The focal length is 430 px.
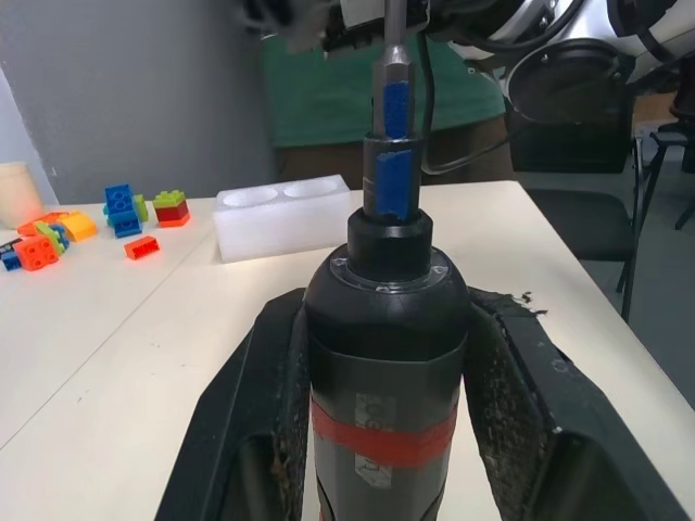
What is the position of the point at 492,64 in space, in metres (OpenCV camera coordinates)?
(0.093, -0.129, 0.275)

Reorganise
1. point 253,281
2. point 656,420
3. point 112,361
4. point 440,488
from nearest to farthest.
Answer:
point 440,488
point 656,420
point 112,361
point 253,281

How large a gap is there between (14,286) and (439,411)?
1.698 ft

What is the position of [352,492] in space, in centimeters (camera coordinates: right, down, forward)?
(0.1, 4.8, 8.9)

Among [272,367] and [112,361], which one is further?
[112,361]

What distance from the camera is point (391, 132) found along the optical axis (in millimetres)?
70

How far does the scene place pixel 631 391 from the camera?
0.250 metres

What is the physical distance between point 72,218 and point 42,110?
385 millimetres

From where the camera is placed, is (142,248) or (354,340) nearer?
(354,340)

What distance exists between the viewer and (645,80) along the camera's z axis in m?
0.260

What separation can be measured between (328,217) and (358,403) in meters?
0.391

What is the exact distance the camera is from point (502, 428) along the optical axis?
69mm

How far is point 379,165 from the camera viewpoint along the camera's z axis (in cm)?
7.1

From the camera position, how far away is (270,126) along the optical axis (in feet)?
2.450

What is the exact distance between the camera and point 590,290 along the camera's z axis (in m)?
0.347

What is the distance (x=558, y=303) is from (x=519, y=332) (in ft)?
0.975

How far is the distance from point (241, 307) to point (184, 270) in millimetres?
109

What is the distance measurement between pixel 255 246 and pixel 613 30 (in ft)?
1.130

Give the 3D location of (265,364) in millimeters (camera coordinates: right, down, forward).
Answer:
(-13, 16, 67)

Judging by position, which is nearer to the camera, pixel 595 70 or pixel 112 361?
pixel 595 70

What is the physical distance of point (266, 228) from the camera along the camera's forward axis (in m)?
0.445

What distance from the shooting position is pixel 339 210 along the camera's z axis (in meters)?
0.462

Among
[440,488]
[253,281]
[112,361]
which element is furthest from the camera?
[253,281]
